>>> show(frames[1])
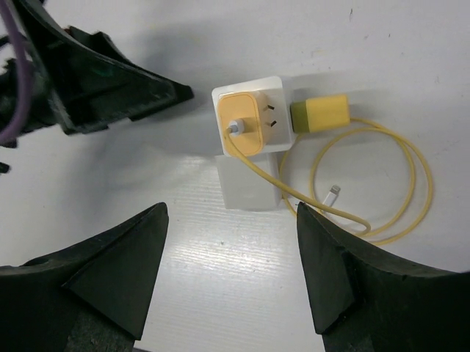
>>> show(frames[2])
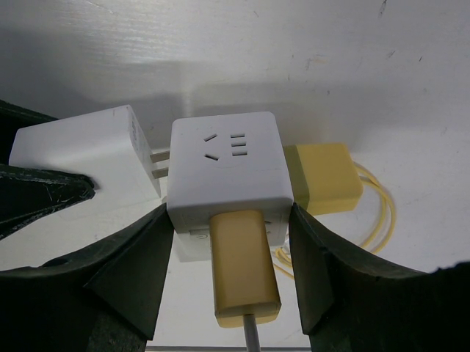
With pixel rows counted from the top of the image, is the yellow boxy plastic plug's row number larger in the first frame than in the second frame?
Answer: no
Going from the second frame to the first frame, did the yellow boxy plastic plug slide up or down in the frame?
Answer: up
